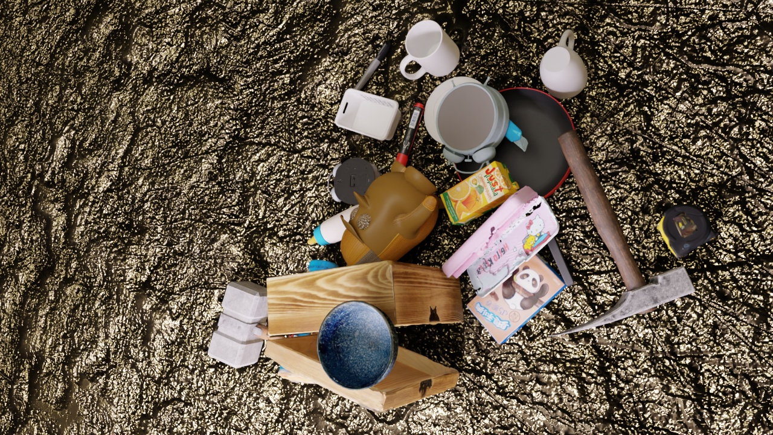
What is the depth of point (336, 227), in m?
1.093
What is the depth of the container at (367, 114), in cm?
111.4
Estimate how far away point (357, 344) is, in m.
0.710
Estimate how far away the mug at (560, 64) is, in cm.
92.5
